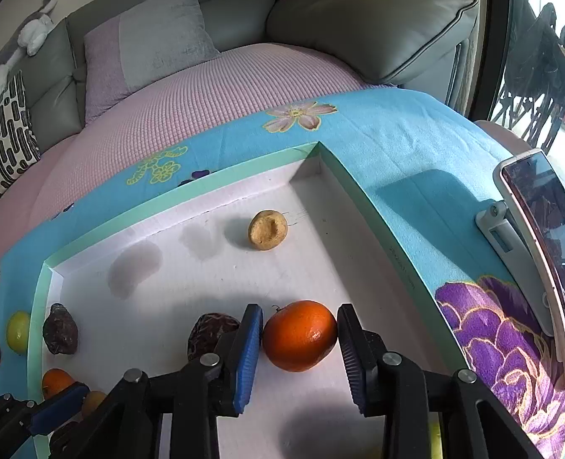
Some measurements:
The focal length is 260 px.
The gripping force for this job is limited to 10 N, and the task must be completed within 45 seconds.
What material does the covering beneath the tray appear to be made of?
The covering appears to be made of fabric.

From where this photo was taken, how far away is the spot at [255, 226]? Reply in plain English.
Looks like 15.9 centimetres.

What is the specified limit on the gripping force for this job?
The gripping force is limited to 10 N.

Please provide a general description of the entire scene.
A dark two-fingered gripper is positioned around a round citrus fruit in a pale tray with a light green rim, which also holds several other small items. The tray rests on a blue cloth decorated with flowers, and a phone stands at the right. Behind it are a pink ribbed surface, a grey cushion and dark upholstered seating.

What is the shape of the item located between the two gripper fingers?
Round, nearly spherical.

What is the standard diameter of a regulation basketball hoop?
18 inches (about 46 cm).

